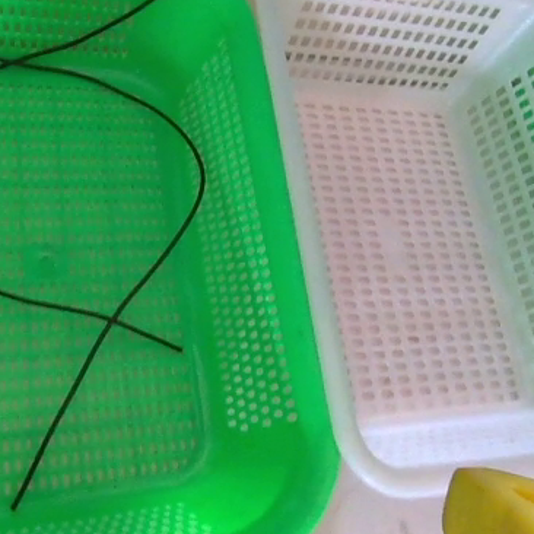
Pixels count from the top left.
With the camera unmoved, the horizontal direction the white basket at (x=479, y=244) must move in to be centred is left.
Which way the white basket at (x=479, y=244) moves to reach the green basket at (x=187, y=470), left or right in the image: left.
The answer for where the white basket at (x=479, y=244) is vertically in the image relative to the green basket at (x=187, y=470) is up.
